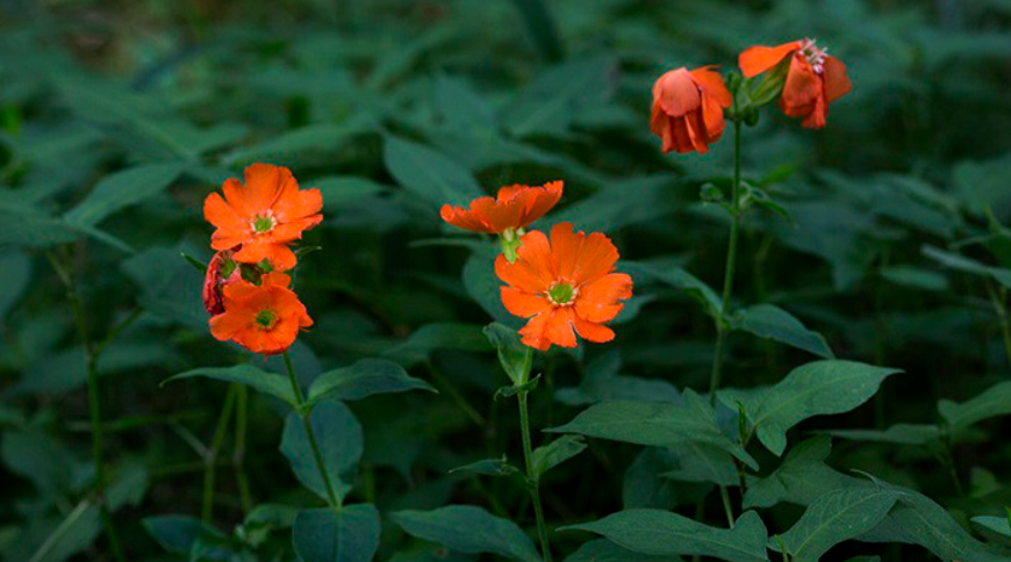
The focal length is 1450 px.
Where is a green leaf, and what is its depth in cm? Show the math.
Position in the image: (655, 424)
Opposite edges: (549, 429), (753, 459)
Span in pixels = √((753 - 549)² + (459 - 429)²) = 206 px
Real span ≈ 7.4 cm
Depth = focal length · real span / span in pixels = 1450 · 7.4 / 206 = 52.1 cm
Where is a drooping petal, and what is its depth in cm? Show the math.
Position in the image: (764, 57)
Opposite edges: (738, 65), (800, 44)
Span in pixels = √((800 - 738)² + (65 - 44)²) = 65 px
Real span ≈ 2.4 cm
Depth = focal length · real span / span in pixels = 1450 · 2.4 / 65 = 53.5 cm
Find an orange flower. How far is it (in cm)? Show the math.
Position in the image: (564, 287)
Opposite edges: (499, 278), (631, 294)
Span in pixels = √((631 - 499)² + (294 - 278)²) = 133 px
Real span ≈ 4.7 cm
Depth = focal length · real span / span in pixels = 1450 · 4.7 / 133 = 51.2 cm
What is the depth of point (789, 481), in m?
0.525
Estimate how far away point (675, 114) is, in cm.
52.7
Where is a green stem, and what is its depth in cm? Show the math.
Position in the image: (728, 269)
Opposite edges: (714, 406), (739, 121)
Span in pixels = √((739 - 714)² + (406 - 121)²) = 286 px
Real span ≈ 11.2 cm
Depth = focal length · real span / span in pixels = 1450 · 11.2 / 286 = 56.8 cm
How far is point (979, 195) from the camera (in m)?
0.723
